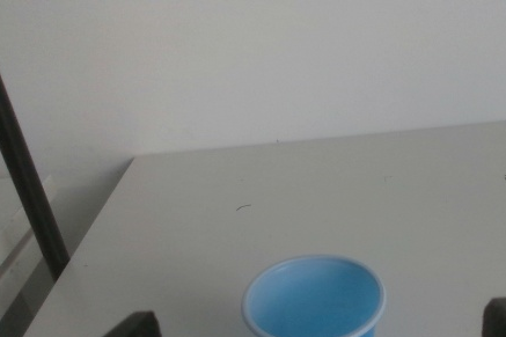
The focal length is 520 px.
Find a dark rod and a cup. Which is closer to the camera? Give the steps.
Dark rod: pixel (36, 203), depth ≈ 44.2 cm
Cup: pixel (314, 299), depth ≈ 31.5 cm
Depths: 31.5 < 44.2
Closer: cup
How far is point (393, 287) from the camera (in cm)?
39.6
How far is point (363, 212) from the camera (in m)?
0.497
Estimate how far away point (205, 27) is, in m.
0.582
